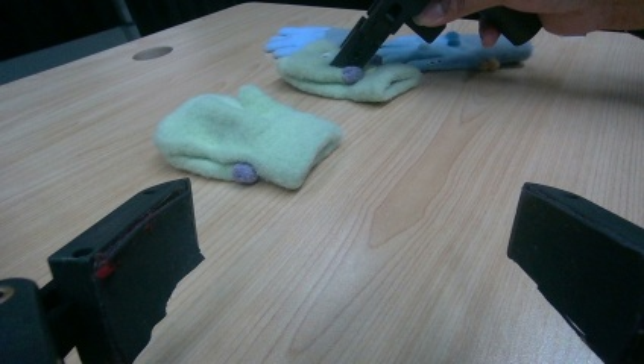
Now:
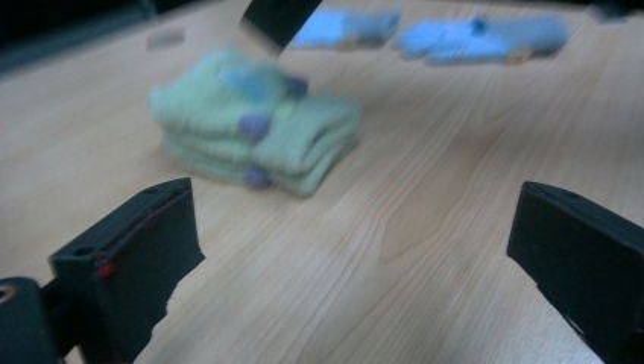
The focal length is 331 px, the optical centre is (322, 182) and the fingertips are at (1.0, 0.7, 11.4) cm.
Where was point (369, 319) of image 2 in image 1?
[361, 298]
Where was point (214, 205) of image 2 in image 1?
[208, 201]
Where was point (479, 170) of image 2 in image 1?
[457, 165]
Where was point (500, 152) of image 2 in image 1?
[476, 148]
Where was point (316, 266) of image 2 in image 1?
[309, 252]
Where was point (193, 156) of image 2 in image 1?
[185, 155]
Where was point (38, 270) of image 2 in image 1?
[37, 271]
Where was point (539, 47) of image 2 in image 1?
[509, 57]
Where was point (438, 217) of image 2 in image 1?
[421, 207]
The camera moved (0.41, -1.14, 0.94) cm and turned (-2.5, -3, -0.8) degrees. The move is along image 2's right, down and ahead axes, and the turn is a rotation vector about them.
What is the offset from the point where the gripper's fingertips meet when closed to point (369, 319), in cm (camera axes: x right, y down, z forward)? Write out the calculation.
In image 1: (361, 298)
Lens distortion: small
With the camera's turn undone = (361, 298) rotated by (2.5, 3, 0.8) degrees = (376, 283)
Disparity in y = 283 − 319 = -36 px
Pixels from centre = 283 − 182 = 101 px
Depth = (focal length × move down − pixels from centre × move ahead) / disparity = (331 × (-1.14) − 101 × 0.94) / (-36) = (-377.34 − 94.94) / (-36) = -472.28 / (-36) = 13.1 cm
Right of the camera = (x − centre x) × depth / focal length = (369 − 322) × 13.1 / 331 = 1.9 cm
Down from the camera = (y − centre y) × depth / focal length = (319 − 182) × 13.1 / 331 = 5.4 cm
From the fingertips = (right, down, depth) − fingertips = (1.9, 5.4, 13.1) − (1.0, 0.7, 11.4) = (0.9, 4.7, 1.7) cm
Between the fingers? no
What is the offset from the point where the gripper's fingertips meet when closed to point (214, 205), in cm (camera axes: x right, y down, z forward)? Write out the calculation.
In image 1: (208, 201)
Lens distortion: small
With the camera's turn undone = (208, 201) rotated by (2.5, 3, 0.8) degrees = (227, 185)
Disparity in y = 185 − 205 = -20 px
Pixels from centre = 185 − 182 = 3 px
Depth = (focal length × move down − pixels from centre × move ahead) / disparity = (331 × (-1.14) − 3 × 0.94) / (-20) = (-377.34 − 2.82) / (-20) = -380.16 / (-20) = 19.0 cm
Right of the camera = (x − centre x) × depth / focal length = (214 − 322) × 19.0 / 331 = -6.2 cm
Down from the camera = (y − centre y) × depth / focal length = (205 − 182) × 19.0 / 331 = 1.3 cm
From the fingertips = (right, down, depth) − fingertips = (-6.2, 1.3, 19.0) − (1.0, 0.7, 11.4) = (-7.2, 0.6, 7.6) cm
Between the fingers? no
